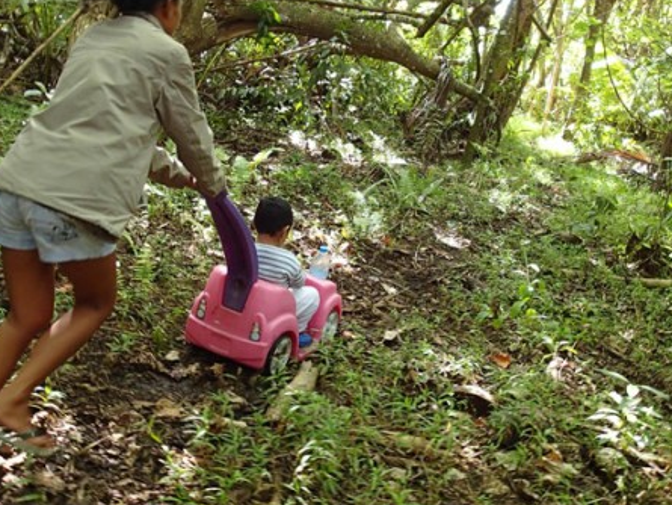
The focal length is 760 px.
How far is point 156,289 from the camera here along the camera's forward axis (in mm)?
4862

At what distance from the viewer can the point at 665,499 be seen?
3701 mm

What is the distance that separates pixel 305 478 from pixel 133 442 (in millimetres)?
791

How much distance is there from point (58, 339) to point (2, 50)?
5.69 m

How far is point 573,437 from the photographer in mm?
4066

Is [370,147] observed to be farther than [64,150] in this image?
Yes

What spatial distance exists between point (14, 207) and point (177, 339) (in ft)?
5.87

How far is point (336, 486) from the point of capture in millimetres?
3333

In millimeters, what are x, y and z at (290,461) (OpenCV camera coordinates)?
(-204, 948, 3498)

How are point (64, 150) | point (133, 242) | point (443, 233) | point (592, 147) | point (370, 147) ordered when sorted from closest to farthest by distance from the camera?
point (64, 150) < point (133, 242) < point (443, 233) < point (370, 147) < point (592, 147)

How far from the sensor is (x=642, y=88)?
9.26 meters

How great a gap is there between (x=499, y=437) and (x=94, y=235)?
231 centimetres

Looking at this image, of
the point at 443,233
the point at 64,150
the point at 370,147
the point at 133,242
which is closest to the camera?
the point at 64,150

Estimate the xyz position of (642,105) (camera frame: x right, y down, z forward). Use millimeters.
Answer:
(3992, -1916, 9669)

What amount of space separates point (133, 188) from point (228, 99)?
6.30m

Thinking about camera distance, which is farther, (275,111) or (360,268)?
(275,111)

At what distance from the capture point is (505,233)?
24.4 feet

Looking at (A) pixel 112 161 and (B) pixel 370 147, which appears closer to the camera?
(A) pixel 112 161

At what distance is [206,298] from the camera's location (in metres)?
4.18

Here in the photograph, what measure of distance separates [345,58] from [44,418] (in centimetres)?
684

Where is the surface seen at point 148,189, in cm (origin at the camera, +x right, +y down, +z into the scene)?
(-143, -48, 585)

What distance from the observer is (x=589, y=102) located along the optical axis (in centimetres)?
1421

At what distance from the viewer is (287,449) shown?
3583 millimetres
